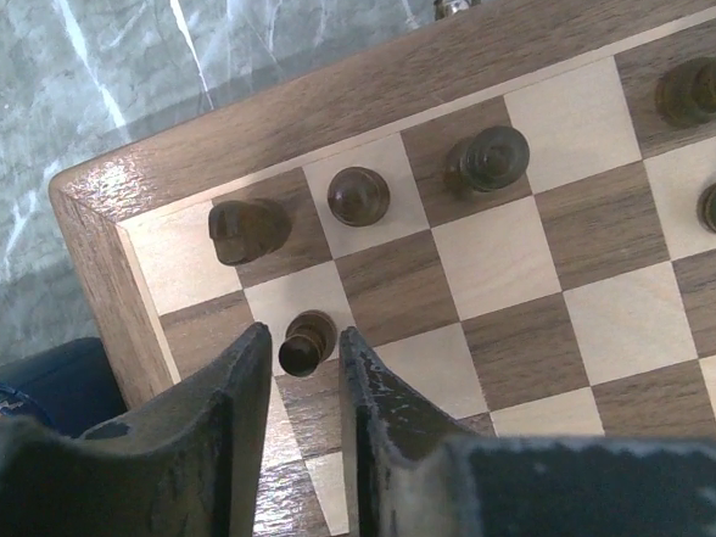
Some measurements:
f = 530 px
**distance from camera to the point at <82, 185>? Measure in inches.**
About 7 inches.

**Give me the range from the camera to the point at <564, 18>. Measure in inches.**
Around 6 inches.

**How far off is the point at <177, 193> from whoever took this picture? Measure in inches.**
Close to 6 inches.

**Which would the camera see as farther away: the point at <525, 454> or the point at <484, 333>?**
The point at <484, 333> is farther.

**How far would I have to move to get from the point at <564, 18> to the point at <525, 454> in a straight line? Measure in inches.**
roughly 6 inches

